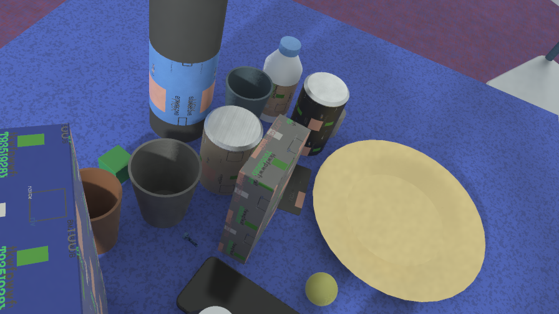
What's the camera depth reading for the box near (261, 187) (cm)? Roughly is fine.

about 43 cm

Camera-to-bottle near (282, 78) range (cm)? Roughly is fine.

about 64 cm

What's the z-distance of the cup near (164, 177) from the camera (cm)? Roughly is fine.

about 58 cm

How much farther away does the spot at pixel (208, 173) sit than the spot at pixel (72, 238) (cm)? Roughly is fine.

about 35 cm

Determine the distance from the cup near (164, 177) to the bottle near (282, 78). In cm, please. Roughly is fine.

about 22 cm

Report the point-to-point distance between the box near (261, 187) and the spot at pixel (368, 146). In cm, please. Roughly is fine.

about 32 cm

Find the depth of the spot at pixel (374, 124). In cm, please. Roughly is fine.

about 77 cm

